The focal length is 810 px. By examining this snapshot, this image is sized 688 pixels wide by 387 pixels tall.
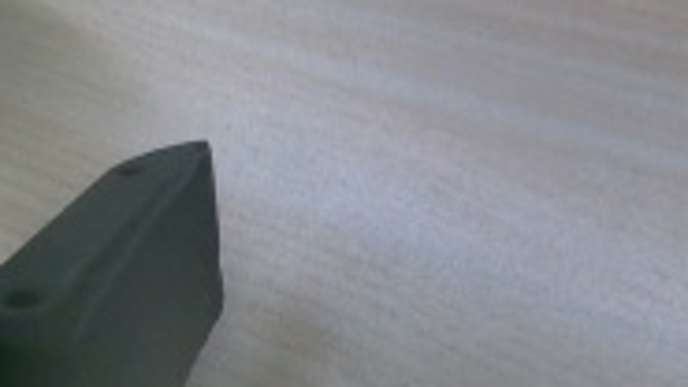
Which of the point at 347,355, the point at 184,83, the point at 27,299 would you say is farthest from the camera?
the point at 184,83

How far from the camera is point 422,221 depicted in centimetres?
11.7

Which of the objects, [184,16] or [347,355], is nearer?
[347,355]

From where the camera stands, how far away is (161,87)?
13.5 centimetres

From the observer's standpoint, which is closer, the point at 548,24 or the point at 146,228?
the point at 146,228

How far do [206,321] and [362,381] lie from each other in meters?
0.027

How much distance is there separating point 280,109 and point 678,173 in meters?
0.061

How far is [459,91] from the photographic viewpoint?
123 mm

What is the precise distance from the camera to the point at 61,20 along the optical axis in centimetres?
14.4

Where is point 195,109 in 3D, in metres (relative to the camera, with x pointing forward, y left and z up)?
(0.132, 0.023, 0.013)

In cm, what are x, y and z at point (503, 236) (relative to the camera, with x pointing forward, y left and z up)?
(11.3, -2.3, -0.6)

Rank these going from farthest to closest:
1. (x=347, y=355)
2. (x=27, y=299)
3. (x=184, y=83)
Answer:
(x=184, y=83) → (x=347, y=355) → (x=27, y=299)

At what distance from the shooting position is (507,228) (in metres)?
0.114

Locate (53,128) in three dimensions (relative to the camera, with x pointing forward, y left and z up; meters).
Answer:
(0.136, 0.046, 0.011)

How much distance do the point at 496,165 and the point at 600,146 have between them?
0.051 ft

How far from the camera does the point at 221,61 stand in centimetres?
13.4

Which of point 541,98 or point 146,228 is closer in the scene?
point 146,228

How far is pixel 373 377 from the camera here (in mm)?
110

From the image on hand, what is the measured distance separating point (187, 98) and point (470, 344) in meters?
0.060

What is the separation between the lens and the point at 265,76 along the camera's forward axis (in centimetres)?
13.2

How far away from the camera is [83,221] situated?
0.076m

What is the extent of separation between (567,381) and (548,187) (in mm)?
27
